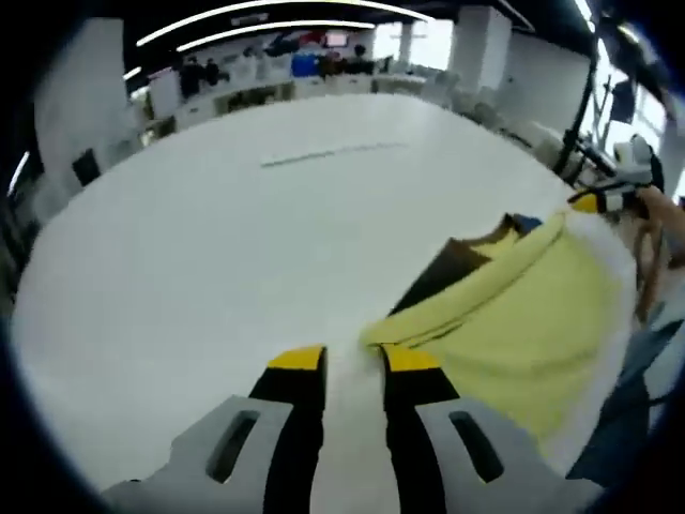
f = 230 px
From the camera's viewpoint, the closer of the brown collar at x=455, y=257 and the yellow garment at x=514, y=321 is the yellow garment.
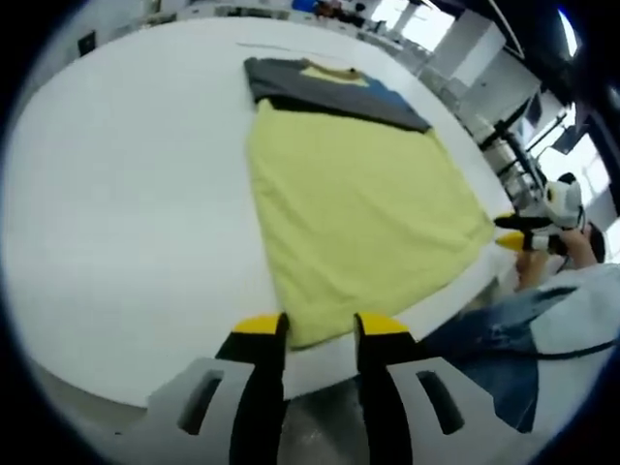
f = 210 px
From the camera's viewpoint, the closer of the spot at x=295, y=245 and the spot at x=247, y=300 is the spot at x=247, y=300.
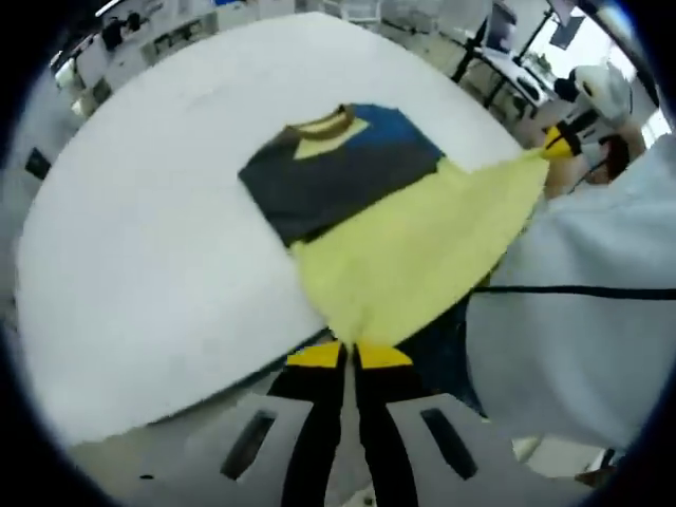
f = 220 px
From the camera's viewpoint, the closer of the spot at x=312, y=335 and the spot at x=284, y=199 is the spot at x=312, y=335.
